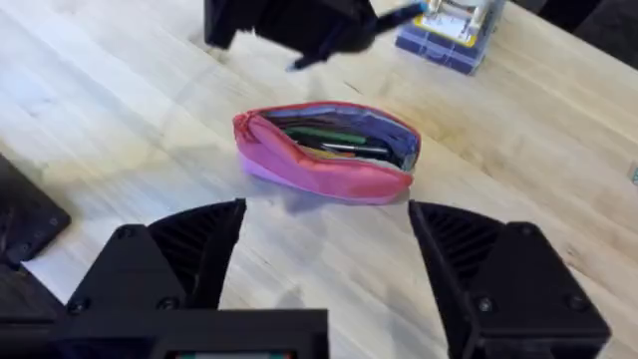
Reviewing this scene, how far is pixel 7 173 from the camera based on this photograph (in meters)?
0.47

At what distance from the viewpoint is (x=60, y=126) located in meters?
0.50

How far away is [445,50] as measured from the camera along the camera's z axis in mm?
539

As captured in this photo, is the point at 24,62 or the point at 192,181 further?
the point at 24,62

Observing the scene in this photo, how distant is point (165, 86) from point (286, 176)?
239mm

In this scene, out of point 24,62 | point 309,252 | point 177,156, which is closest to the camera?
point 309,252

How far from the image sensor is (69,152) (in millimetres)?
488

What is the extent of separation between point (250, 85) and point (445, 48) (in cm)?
29.2

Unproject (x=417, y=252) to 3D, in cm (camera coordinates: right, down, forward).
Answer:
(11.8, 9.9, 45.9)

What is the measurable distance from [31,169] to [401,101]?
51.2 cm

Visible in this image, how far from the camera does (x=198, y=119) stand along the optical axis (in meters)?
0.51

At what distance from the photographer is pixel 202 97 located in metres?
0.53

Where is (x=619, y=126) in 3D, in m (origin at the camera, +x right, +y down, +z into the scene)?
(0.440, -0.072, 0.541)

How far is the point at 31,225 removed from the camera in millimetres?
440

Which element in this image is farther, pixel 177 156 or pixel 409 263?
pixel 177 156

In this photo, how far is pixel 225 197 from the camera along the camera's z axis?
1.555ft

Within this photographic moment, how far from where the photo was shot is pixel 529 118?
53.9cm

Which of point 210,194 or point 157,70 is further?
point 157,70

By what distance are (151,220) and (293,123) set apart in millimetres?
219

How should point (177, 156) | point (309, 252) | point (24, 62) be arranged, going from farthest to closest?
point (24, 62) > point (177, 156) > point (309, 252)

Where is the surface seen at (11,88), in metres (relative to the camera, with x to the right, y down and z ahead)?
(-0.444, -0.123, 0.518)

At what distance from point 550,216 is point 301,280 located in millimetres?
339

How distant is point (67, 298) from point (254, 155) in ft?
0.89
